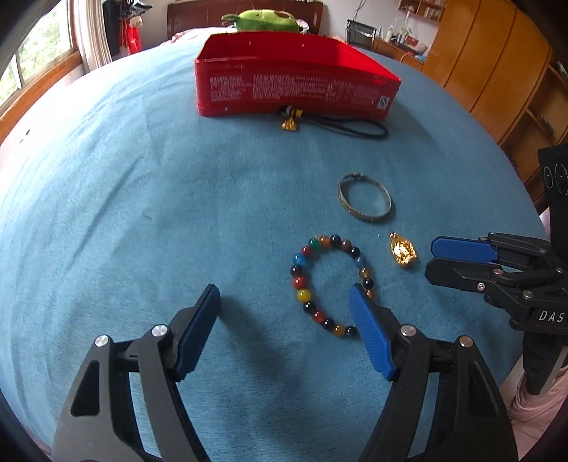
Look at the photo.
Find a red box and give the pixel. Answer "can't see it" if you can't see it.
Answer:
295,89
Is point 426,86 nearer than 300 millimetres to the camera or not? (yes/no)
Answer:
no
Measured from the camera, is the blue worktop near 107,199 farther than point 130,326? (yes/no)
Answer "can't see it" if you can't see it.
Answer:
yes
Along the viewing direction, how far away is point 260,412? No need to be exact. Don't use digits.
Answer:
ninety-four millimetres
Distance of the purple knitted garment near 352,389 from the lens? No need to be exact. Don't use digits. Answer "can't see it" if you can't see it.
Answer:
can't see it
